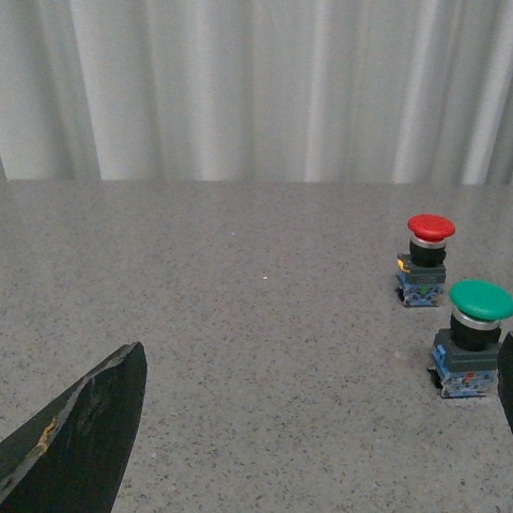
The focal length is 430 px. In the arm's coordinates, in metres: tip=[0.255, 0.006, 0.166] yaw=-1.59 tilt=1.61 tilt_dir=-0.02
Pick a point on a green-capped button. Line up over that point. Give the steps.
Green-capped button: pixel (481, 299)
Spot straight below the gripper: below the image
Error right in the image ≈ 0.118 m
Error up in the image ≈ 0.137 m
Image right, in the arm's axes = (cos(yaw), sin(yaw)) = (cos(-1.59), sin(-1.59)) = (-0.019, -1.000)
Image up, in the arm's axes = (-sin(yaw), cos(yaw)) = (1.000, -0.019)
Move = error right × image right + error up × image up = 0.118 × (-0.019, -1.000) + 0.137 × (1.000, -0.019) = (0.135, -0.121) m
New position = tip + move = (0.255, 0.006) + (0.135, -0.121) = (0.390, -0.115) m
Distance to move = √(0.135² + (-0.121)²) = 0.181 m
Lined up before moving (within 0.02 m)? 0.181 ≥ 0.02, so no
